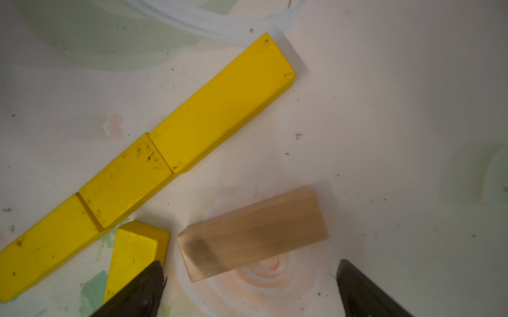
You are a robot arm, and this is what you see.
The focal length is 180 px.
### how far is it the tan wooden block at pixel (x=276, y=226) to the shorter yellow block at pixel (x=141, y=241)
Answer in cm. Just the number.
8.8

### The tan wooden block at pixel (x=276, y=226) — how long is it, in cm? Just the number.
9.0

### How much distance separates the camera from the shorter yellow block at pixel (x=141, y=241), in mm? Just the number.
117

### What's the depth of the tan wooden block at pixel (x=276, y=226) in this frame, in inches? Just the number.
4.2

